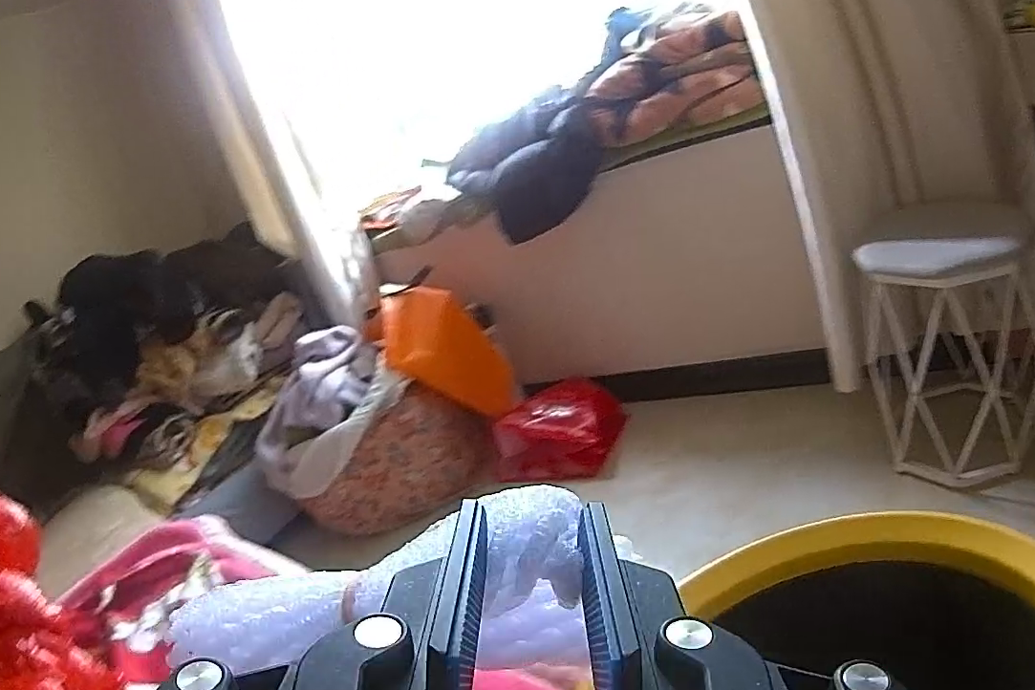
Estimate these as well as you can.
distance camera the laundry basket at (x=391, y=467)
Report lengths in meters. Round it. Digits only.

1.48

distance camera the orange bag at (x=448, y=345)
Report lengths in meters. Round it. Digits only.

1.55

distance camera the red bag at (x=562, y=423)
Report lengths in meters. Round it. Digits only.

1.50

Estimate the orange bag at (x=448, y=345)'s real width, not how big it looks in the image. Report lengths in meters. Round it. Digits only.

0.25

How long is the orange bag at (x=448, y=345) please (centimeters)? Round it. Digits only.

43

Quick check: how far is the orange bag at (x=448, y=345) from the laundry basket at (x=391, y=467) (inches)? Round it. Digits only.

14

